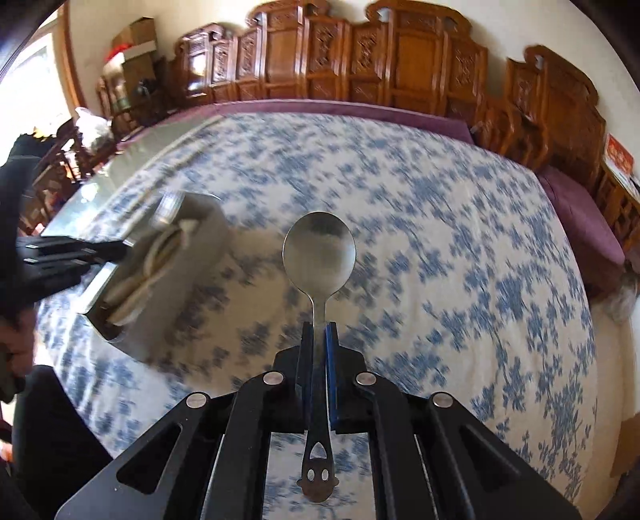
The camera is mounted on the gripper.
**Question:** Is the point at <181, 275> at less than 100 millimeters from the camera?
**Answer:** no

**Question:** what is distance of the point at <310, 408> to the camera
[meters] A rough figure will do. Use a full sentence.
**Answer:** In this image, the depth of the point at <310, 408> is roughly 0.07 meters.

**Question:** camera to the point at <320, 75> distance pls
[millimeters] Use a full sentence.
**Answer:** The distance from the camera to the point at <320, 75> is 982 millimeters.

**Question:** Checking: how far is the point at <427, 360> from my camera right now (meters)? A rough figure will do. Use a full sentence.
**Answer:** From where the picture was taken, the point at <427, 360> is about 0.20 meters away.

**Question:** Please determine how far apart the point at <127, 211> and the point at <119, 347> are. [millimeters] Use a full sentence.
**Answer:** As the crow flies, the point at <127, 211> to the point at <119, 347> is 332 millimeters.

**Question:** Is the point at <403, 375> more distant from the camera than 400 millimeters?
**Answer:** no

